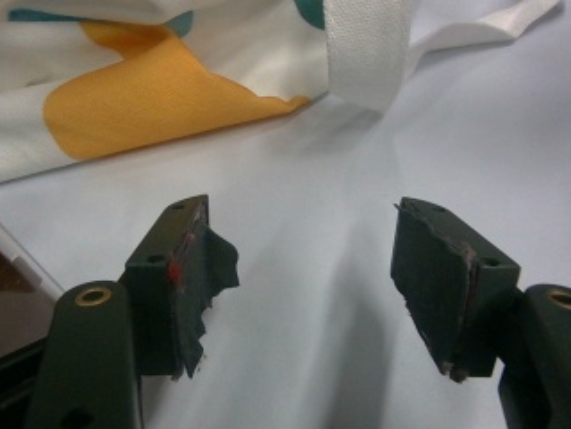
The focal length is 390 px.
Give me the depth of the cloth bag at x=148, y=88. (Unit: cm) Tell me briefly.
The estimated depth of the cloth bag at x=148, y=88 from the camera is 13 centimetres.
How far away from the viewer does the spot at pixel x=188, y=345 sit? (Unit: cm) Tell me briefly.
From where the picture was taken, the spot at pixel x=188, y=345 is about 7 centimetres away.
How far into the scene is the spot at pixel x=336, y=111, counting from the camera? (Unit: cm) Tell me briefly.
Measured from the camera, the spot at pixel x=336, y=111 is 17 centimetres away.
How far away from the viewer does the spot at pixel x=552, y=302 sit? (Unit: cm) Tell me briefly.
The camera sees the spot at pixel x=552, y=302 at a depth of 7 centimetres.
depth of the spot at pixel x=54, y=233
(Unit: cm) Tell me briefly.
In camera coordinates, the spot at pixel x=54, y=233 has a depth of 13 centimetres.
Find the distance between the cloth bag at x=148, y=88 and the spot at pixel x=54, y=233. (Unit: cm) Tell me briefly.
The cloth bag at x=148, y=88 and the spot at pixel x=54, y=233 are 6 centimetres apart.
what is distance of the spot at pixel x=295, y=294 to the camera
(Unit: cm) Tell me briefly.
The camera is separated from the spot at pixel x=295, y=294 by 12 centimetres.
